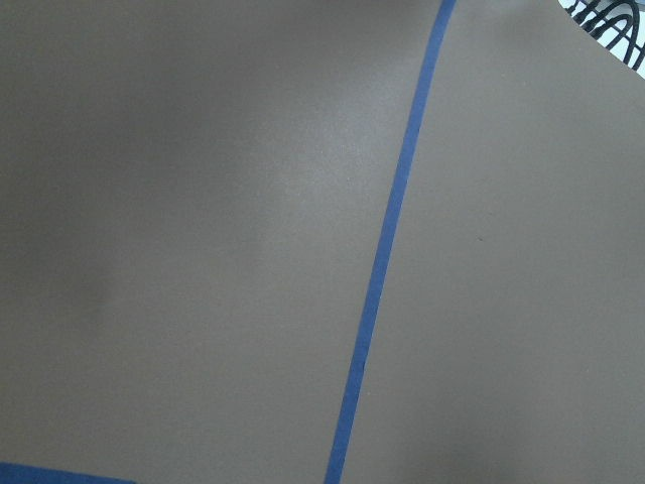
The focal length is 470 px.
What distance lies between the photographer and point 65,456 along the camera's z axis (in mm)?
206

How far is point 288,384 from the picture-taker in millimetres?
254

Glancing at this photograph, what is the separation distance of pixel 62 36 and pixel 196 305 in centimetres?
14.2

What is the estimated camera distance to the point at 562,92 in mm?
376

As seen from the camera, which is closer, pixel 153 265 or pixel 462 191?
pixel 153 265

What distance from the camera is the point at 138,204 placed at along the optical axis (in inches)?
8.99

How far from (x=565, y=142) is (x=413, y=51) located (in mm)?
154

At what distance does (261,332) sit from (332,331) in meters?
0.042

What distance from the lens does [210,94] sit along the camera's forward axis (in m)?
0.248

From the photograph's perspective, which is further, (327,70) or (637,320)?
(637,320)

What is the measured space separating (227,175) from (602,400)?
1.104 feet

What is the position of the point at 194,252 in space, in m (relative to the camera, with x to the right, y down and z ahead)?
(-0.065, 0.004, 0.238)

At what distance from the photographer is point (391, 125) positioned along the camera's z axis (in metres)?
0.299

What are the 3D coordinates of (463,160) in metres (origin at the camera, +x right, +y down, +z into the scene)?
(0.097, -0.058, 0.323)

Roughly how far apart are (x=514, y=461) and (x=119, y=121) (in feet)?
1.068

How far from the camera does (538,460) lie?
13.06 inches

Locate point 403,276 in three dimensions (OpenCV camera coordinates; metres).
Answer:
(0.051, 0.021, 0.294)

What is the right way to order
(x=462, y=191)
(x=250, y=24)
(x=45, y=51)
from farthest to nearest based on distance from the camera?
(x=462, y=191), (x=250, y=24), (x=45, y=51)

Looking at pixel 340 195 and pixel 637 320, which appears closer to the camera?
pixel 340 195

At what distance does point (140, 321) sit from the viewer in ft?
0.736

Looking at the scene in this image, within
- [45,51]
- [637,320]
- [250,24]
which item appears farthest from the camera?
[637,320]

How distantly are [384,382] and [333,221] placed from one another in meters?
0.102

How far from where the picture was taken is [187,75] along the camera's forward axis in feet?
0.801
